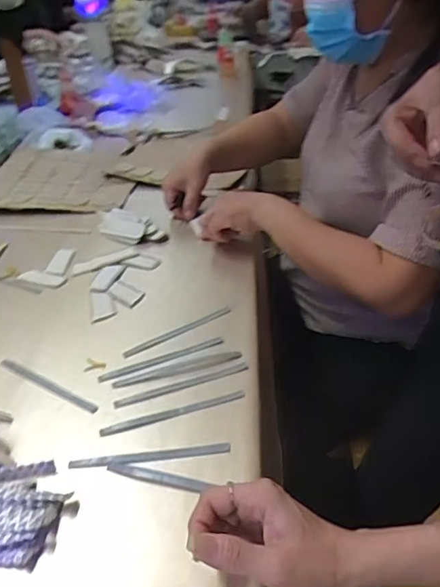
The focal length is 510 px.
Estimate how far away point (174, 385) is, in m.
0.540
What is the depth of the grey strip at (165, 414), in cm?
51.0
